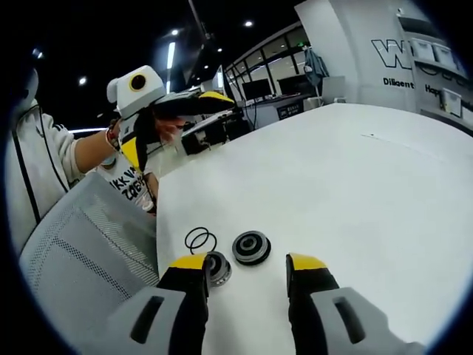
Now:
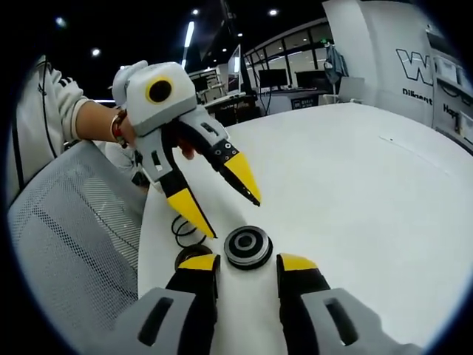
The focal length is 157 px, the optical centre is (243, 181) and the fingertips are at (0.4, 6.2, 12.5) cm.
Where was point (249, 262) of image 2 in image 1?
[252, 258]
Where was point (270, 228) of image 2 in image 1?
[270, 231]
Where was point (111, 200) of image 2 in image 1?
[124, 226]
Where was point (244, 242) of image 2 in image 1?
[247, 243]
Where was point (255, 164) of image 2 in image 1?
[249, 177]
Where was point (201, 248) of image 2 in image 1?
[213, 253]
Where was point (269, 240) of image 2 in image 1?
[267, 240]
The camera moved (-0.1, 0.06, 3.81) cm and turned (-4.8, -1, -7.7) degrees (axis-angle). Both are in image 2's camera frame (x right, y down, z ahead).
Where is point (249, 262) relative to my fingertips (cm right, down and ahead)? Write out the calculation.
Match in image 1: (252, 258)
Lens distortion: small
With the camera's turn undone = (252, 258) rotated by (4.8, 1, 7.7) degrees = (245, 243)
Parallax in y = 243 - 262 = -19 px
Pixels from centre = 243 - 181 = 62 px
Depth = (focal length * move down - pixels from centre * move ahead) / parallax = (157 * 0.06 - 62 * 3.81) / (-19) = (9.42 - 236.22) / (-19) = -226.8 / (-19) = 11.9 cm
Right of the camera ~ 0.5 cm
Down from the camera ~ 6.7 cm
From the fingertips = (right, down, depth) - fingertips = (0.5, 6.7, 11.9) - (0.4, 6.2, 12.5) = (0.1, 0.5, -0.6) cm
Between the fingers? yes
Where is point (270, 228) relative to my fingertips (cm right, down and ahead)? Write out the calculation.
Match in image 1: (270, 231)
Lens distortion: small
With the camera's turn undone = (270, 231) rotated by (4.8, 1, 7.7) degrees = (266, 220)
Parallax in y = 220 - 228 = -8 px, too small to triangulate
Estimated depth ~ 16.4 cm
Right of the camera ~ 3.0 cm
Down from the camera ~ 5.1 cm
From the fingertips = (right, down, depth) - fingertips = (3.0, 5.1, 16.4) - (0.4, 6.2, 12.5) = (2.6, -1.1, 3.9) cm
Between the fingers? no
